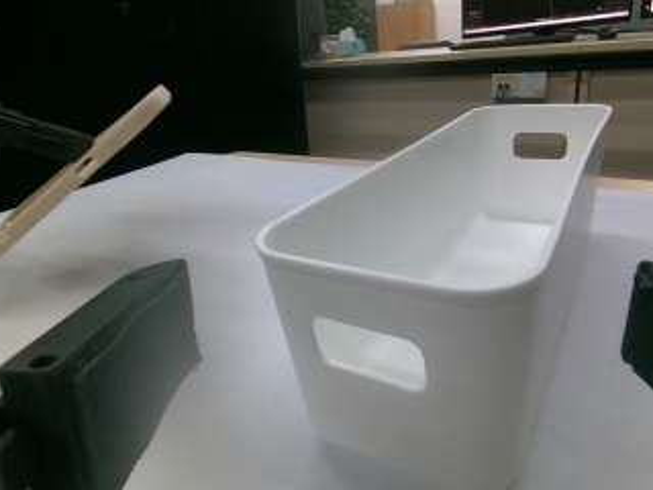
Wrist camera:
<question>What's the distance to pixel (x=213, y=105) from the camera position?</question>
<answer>About 167.4 centimeters.</answer>
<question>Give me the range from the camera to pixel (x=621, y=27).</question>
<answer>About 140.5 centimeters.</answer>
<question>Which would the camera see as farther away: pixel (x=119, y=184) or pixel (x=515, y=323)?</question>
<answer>Pixel (x=119, y=184).</answer>
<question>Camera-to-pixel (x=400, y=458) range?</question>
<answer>About 16.5 centimeters.</answer>
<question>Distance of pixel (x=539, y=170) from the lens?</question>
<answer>About 34.3 centimeters.</answer>
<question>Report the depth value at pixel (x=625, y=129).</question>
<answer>About 126.9 centimeters.</answer>
